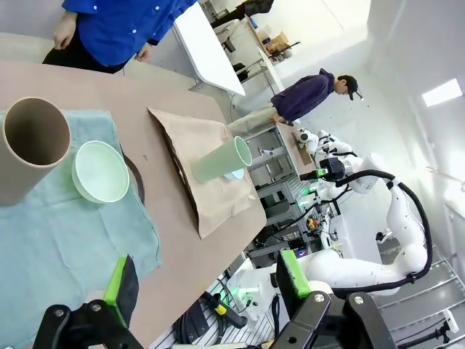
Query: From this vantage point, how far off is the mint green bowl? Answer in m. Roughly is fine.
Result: 0.45
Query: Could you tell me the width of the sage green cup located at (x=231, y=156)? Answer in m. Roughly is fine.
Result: 0.07
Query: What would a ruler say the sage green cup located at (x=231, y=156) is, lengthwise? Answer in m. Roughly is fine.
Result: 0.18
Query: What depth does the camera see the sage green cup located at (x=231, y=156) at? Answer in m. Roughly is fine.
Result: 0.69
